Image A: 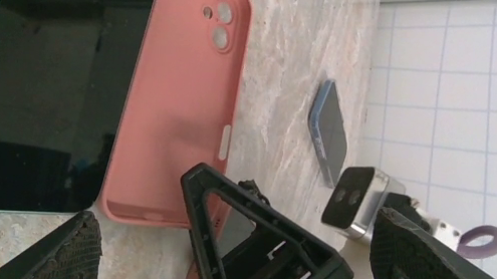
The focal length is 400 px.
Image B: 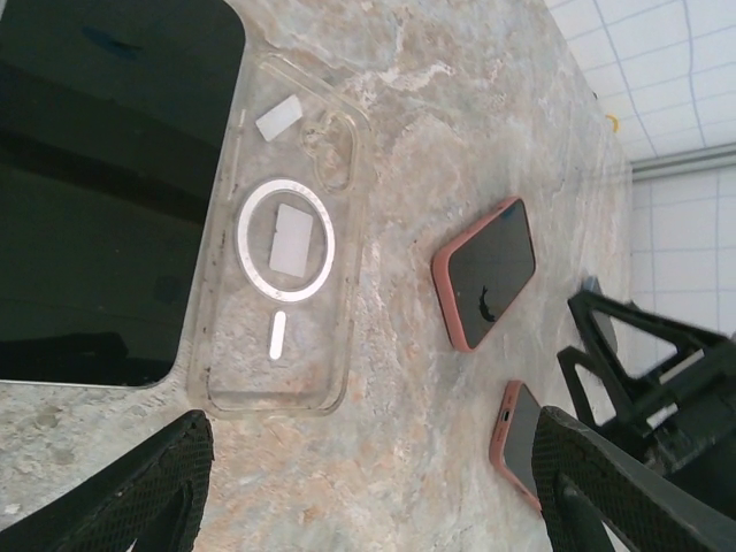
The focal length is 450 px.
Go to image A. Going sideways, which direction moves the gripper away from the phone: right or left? right
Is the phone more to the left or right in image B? right
